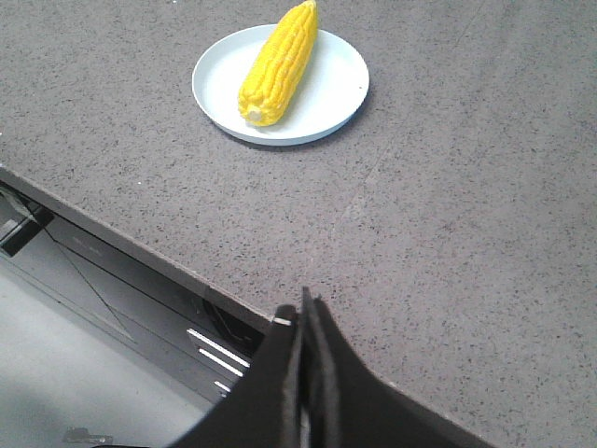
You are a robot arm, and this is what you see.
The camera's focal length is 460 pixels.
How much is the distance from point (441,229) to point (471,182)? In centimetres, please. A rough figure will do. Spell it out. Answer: Six centimetres.
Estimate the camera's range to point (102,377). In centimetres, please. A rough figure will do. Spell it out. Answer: One hundred fifteen centimetres.
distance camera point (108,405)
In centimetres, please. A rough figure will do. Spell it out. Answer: One hundred eleven centimetres.
